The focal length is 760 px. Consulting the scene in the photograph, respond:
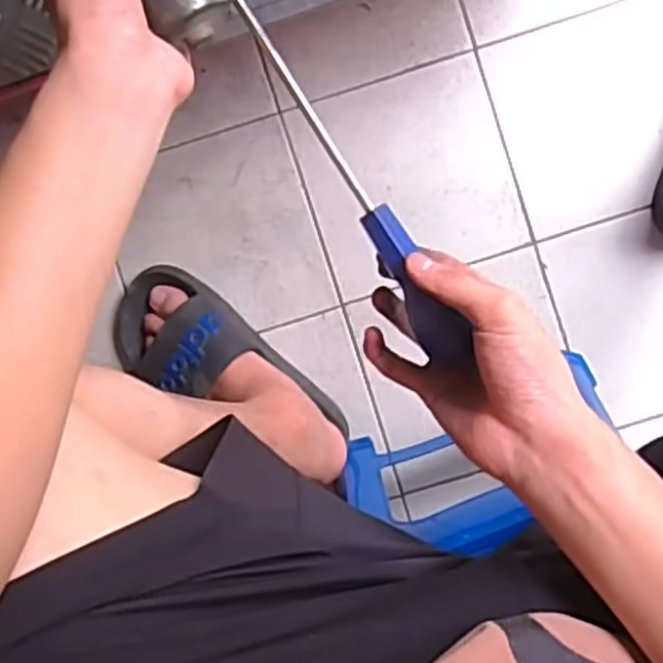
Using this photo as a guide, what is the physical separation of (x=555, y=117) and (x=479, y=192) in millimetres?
106

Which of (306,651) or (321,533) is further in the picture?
(321,533)

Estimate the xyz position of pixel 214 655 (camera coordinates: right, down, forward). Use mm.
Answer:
(-51, 144, 365)

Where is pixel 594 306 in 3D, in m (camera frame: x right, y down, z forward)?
(0.262, -0.025, 0.742)

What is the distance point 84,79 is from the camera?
1.095ft

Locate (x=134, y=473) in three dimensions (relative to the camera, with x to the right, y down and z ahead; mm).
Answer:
(-98, 69, 398)

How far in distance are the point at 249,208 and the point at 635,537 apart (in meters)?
0.513

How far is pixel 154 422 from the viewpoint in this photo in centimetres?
49.4

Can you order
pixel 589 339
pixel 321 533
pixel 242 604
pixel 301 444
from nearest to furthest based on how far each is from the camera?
pixel 242 604, pixel 321 533, pixel 301 444, pixel 589 339

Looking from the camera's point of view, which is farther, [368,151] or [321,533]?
[368,151]

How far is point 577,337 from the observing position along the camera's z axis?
2.445ft

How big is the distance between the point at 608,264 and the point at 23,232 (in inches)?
22.84

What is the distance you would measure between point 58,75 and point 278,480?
0.837 feet

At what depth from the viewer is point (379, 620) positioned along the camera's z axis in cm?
37.4

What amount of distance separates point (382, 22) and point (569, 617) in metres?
0.555

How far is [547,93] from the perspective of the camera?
0.717m

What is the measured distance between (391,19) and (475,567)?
521mm

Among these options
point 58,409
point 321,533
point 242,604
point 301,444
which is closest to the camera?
point 58,409

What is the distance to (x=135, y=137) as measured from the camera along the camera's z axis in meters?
0.346

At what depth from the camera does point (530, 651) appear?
1.155 ft

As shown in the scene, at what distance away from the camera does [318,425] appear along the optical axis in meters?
0.707

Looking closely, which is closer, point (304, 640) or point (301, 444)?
point (304, 640)

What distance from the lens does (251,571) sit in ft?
1.268
